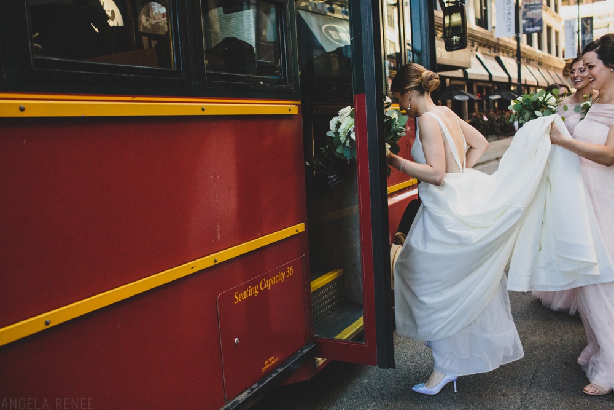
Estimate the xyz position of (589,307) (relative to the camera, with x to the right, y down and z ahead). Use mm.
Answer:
(1655, 598, 3057)

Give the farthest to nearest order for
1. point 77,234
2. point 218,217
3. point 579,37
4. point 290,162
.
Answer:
point 579,37 > point 290,162 > point 218,217 > point 77,234

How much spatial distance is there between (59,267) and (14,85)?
54cm

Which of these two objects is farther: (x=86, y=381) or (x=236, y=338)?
(x=236, y=338)

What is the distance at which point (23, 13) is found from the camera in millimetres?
1468

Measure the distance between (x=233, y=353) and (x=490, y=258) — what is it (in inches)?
59.1

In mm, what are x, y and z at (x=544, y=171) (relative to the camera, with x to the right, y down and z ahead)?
(1411, -197, 3098)

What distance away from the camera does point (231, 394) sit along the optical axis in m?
2.31

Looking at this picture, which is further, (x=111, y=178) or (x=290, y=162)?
(x=290, y=162)

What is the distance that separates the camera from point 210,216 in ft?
7.09

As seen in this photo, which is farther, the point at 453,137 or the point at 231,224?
the point at 453,137

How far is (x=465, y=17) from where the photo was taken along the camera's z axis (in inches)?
190

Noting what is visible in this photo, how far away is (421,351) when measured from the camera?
3.69 metres

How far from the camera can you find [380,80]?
2443 mm

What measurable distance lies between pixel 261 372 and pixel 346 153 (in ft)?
3.88

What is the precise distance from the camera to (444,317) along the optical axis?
2.93m

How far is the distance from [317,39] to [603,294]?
237 centimetres

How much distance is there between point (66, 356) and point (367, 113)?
161 cm

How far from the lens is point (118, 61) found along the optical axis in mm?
1802

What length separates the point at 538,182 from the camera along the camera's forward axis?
2973mm

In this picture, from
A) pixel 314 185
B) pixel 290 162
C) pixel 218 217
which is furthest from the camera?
pixel 314 185

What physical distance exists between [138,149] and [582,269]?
2472 millimetres

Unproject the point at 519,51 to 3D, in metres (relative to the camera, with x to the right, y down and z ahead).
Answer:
(8.87, -6.40, 21.80)
